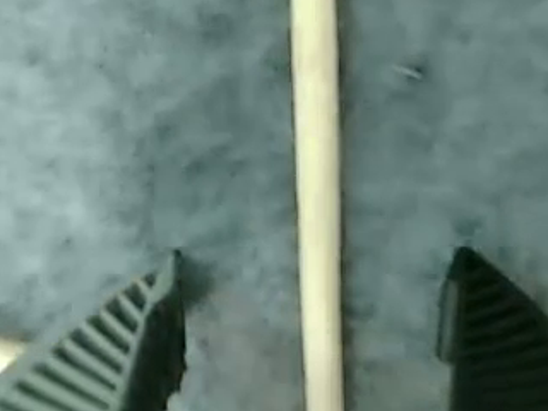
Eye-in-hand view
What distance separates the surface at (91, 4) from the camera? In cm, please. about 9.4 centimeters
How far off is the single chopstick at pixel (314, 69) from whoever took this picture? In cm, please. about 9.9 centimeters
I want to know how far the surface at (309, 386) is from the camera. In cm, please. about 12.6 centimeters
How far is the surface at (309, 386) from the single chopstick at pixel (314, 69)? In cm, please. about 5.3 centimeters
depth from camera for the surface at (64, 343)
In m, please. about 0.099 meters
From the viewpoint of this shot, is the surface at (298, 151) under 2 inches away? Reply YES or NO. NO
